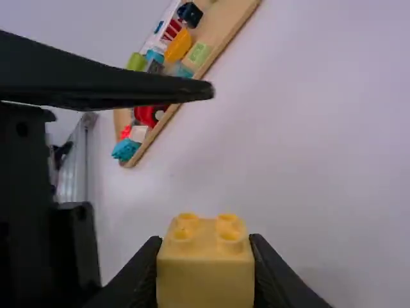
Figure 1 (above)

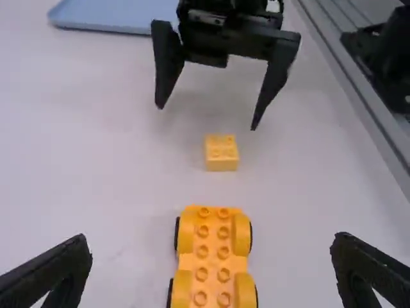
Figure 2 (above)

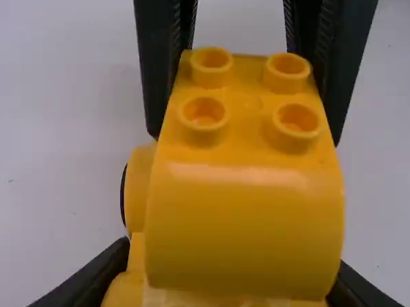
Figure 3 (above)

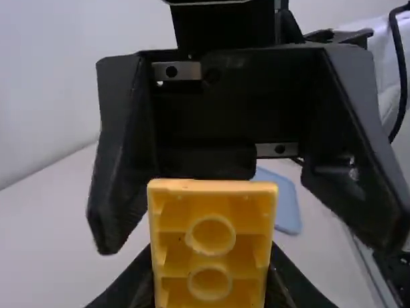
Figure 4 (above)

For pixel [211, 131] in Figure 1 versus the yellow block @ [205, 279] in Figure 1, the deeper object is pixel [211, 131] in Figure 1.
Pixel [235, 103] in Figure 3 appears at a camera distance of 2.3 inches.
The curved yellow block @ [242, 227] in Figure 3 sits 1.9 inches from the camera.
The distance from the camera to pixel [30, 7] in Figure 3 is 9.1 inches.
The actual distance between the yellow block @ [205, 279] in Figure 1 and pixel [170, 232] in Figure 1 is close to 0.8 inches.
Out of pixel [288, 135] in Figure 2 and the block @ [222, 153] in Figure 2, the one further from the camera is pixel [288, 135] in Figure 2.
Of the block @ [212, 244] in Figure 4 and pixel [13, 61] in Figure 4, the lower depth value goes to the block @ [212, 244] in Figure 4.
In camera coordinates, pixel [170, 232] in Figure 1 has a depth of 3.6 inches.
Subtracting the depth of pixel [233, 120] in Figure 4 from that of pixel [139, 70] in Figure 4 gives -1.2 inches.
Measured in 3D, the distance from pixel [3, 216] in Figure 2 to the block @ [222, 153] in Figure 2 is 8.0 inches.
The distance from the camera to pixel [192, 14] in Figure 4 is 4.9 inches.
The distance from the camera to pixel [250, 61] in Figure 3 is 2.7 inches.
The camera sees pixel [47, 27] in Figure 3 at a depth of 8.3 inches.
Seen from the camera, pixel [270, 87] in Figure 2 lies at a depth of 8.8 inches.
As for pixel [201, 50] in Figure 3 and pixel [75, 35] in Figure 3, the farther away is pixel [75, 35] in Figure 3.
